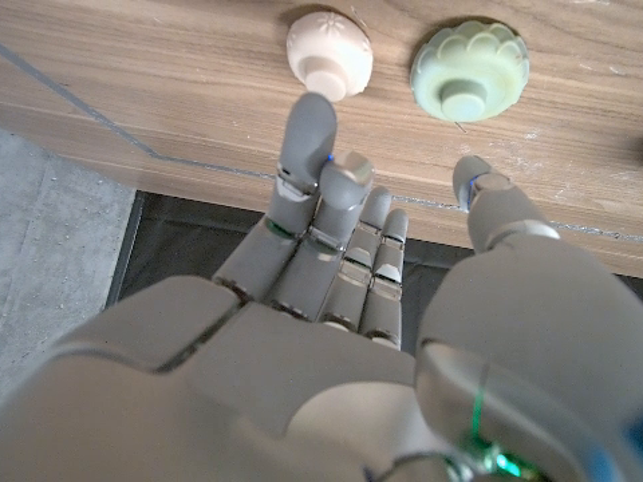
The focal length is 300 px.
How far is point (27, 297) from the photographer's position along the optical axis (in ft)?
1.891

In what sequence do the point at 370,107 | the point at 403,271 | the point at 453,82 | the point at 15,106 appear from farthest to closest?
the point at 403,271 > the point at 15,106 > the point at 370,107 > the point at 453,82

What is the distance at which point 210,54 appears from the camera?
0.727 ft

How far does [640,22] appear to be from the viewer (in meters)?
0.120

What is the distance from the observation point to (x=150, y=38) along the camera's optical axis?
0.726 feet

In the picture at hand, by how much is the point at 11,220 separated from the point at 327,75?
1.979 feet

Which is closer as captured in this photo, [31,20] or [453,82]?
[453,82]

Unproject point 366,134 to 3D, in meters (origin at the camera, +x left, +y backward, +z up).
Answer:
(-0.042, -0.271, 0.089)

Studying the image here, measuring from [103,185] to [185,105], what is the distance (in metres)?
0.492

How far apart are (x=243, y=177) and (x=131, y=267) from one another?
432 mm

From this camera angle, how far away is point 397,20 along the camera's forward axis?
0.156 m

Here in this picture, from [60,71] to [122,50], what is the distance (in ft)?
0.311

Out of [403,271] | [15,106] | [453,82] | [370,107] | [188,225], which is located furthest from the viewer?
[188,225]

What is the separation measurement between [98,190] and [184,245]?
0.586ft

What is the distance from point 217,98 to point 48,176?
47.4cm

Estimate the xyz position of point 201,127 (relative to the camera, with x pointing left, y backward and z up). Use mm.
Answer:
(121, -337, 108)

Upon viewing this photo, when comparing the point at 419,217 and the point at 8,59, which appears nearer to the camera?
the point at 8,59

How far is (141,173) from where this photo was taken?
0.578 meters

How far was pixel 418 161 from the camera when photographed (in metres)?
0.297

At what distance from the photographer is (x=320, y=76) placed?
0.175 meters

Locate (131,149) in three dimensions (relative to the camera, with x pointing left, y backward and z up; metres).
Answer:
(0.255, -0.458, 0.116)

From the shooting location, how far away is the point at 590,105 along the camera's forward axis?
0.562ft

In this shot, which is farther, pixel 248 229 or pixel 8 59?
pixel 248 229
